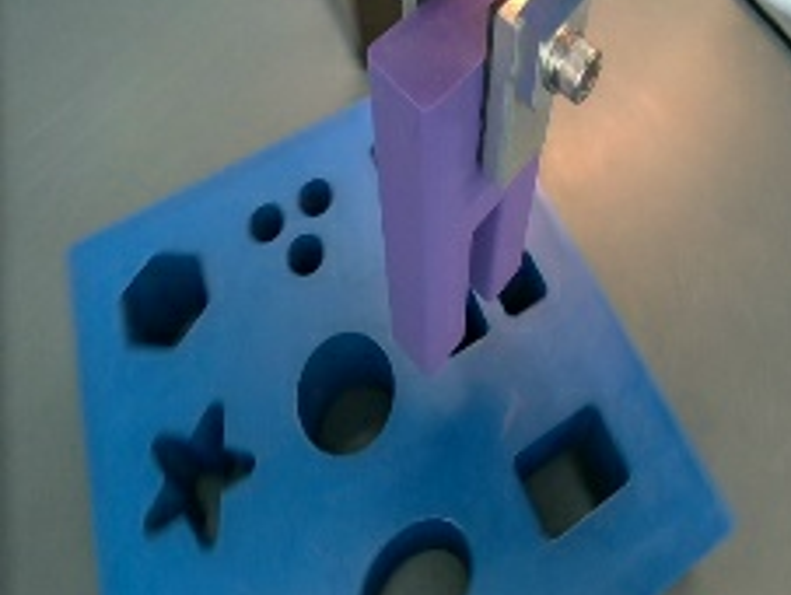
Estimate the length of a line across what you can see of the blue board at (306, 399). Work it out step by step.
True span ≈ 24.7 cm
Opposite edges: (85, 420), (646, 367)
Span in the image = √((646 - 85)² + (420 - 367)²) = 563 px
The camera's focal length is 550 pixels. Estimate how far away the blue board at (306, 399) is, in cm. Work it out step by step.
Distance = focal length × true span / span in the image = 550 × 24.7 / 563 = 24.1 cm
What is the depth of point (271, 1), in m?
0.429
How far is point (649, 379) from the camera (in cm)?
24.2
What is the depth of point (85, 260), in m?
0.271
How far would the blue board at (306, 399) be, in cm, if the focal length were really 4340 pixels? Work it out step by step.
Distance = focal length × true span / span in the image = 4340 × 24.7 / 563 = 190.4 cm
